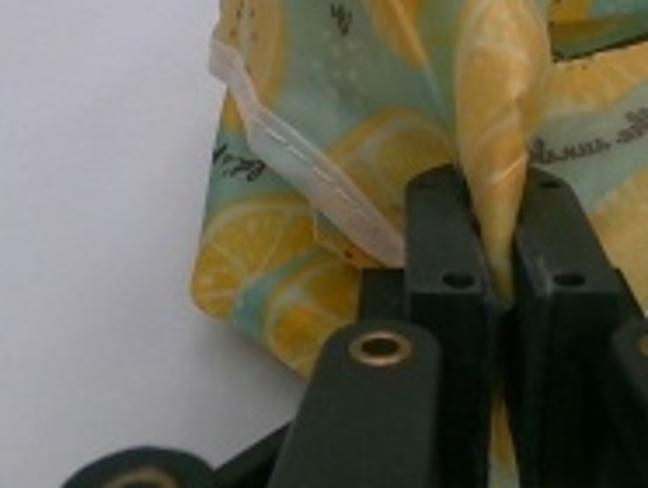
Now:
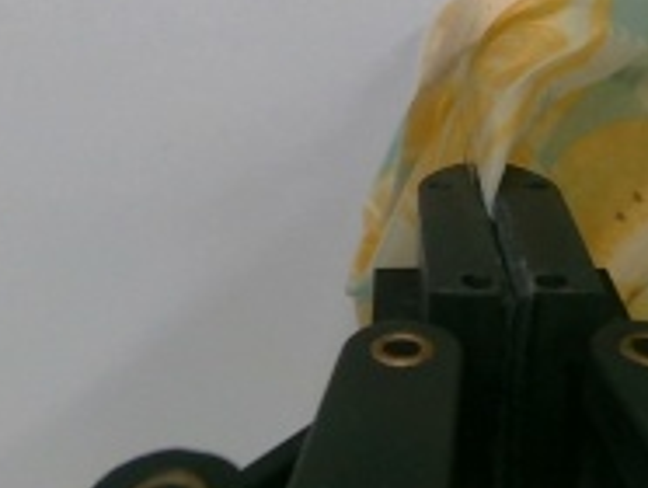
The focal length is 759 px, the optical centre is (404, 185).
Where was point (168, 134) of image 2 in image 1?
[96, 43]
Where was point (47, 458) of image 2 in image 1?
out of view
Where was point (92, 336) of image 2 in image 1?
out of view
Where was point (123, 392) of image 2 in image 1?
[13, 213]
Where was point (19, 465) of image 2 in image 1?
out of view
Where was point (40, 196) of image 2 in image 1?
out of view
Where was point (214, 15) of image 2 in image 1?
out of view
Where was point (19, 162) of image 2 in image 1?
out of view
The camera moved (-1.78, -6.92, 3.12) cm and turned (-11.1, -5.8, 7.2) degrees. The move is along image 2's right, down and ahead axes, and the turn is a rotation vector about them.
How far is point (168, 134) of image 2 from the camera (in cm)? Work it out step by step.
Same point in image 1: (96, 43)
Lens distortion: small
Corrected for the turn = (96, 43) rotated by (11.1, 5.8, -7.2) degrees = (144, -72)
Disparity in y = -72 - 134 = -206 px
Pixels from centre = -72 - 185 = -257 px
Depth = (focal length * move down - pixels from centre * move ahead) / disparity = (759 * (-6.92) - (-257) * 3.12) / (-206) = (-5252.28 - (-801.84)) / (-206) = -4450.44 / (-206) = 21.6 cm
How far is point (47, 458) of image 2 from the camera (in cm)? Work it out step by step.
Same point in image 1: out of view, so can't triangulate
Estimated depth: about 17.2 cm
